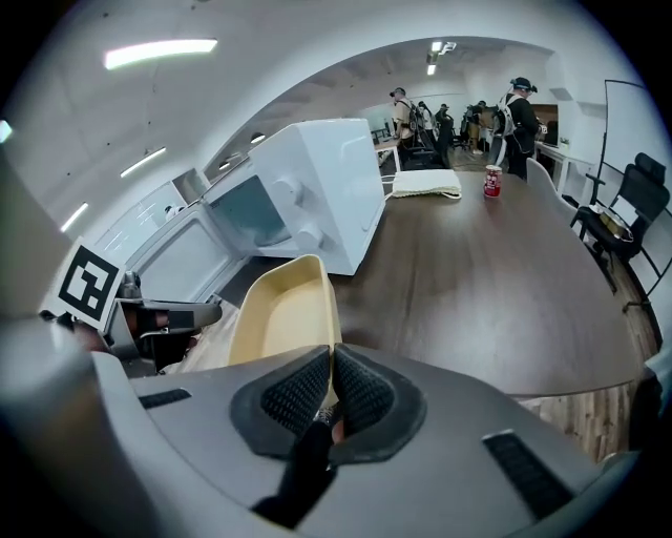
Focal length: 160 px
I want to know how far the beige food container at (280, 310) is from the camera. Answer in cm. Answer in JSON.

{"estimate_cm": 19.4}

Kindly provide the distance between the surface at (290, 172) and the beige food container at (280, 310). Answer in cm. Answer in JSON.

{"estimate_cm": 17.6}

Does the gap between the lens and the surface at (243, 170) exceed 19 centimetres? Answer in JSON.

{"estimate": true}

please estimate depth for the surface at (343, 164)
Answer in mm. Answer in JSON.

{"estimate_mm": 221}

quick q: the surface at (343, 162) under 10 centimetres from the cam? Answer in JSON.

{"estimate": false}

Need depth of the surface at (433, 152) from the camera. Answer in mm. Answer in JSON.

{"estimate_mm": 1566}

